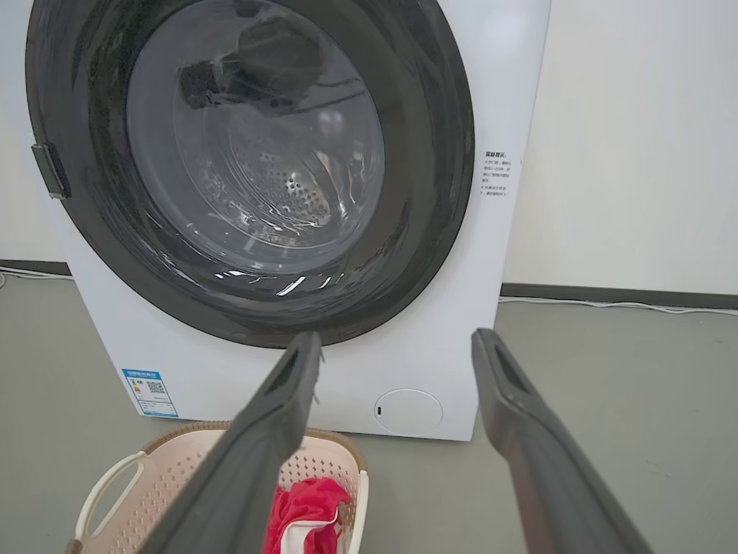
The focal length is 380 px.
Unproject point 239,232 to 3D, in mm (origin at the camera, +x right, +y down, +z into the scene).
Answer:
(-164, -55, 484)

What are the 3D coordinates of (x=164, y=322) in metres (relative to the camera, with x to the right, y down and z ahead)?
(-0.294, 0.067, 0.552)

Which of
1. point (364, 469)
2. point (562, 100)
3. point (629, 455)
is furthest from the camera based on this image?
point (562, 100)

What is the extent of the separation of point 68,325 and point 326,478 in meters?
0.87

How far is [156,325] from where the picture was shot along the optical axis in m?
0.56

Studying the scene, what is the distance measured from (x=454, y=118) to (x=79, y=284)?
55.1 centimetres

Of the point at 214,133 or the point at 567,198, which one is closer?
the point at 214,133

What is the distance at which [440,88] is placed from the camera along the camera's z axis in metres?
0.33

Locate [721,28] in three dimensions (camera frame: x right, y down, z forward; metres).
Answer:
(0.625, -0.444, 0.604)

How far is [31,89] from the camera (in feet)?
1.23

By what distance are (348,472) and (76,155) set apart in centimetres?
48.1

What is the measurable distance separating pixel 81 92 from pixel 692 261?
1163 millimetres

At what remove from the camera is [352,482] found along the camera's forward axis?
0.46 m

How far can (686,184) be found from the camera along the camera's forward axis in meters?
0.75

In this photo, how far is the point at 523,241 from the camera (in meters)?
0.88

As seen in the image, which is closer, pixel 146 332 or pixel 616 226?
pixel 146 332

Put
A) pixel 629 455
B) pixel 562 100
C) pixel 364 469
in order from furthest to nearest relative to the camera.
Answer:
pixel 562 100, pixel 629 455, pixel 364 469

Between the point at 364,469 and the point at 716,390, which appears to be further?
the point at 716,390

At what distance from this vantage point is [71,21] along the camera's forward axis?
0.34 metres

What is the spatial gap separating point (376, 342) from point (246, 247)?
209mm

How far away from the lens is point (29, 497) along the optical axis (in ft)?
1.85

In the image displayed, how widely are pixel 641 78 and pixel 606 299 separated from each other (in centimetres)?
51.3

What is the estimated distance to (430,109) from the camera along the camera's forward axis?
0.34m
